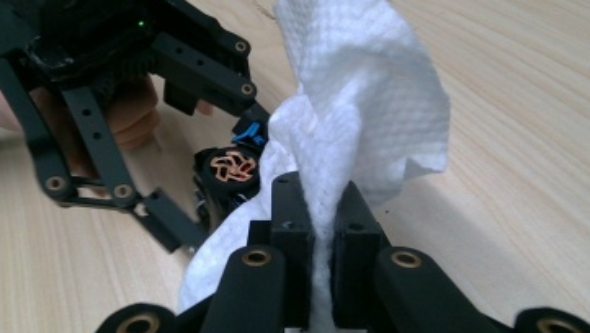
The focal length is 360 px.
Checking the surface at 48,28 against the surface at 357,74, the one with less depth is the surface at 357,74.
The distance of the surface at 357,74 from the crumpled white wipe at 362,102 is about 0.7 cm.
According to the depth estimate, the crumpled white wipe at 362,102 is 9.2 cm from the camera.
